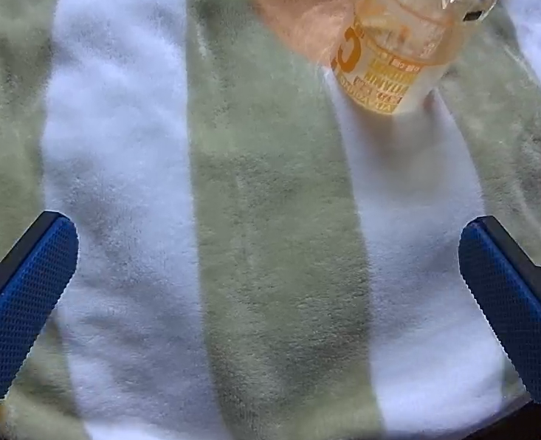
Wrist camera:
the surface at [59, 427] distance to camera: 16.7 cm
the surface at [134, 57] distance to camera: 19.8 cm
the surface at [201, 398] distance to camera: 18.9 cm
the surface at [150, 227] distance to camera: 18.7 cm
